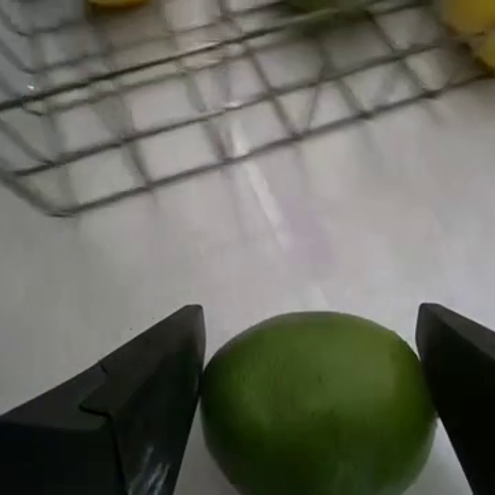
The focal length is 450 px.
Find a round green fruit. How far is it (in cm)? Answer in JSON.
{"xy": [321, 404], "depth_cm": 8.8}
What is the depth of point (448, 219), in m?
0.157
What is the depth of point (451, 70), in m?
0.189
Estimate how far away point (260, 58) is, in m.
0.193
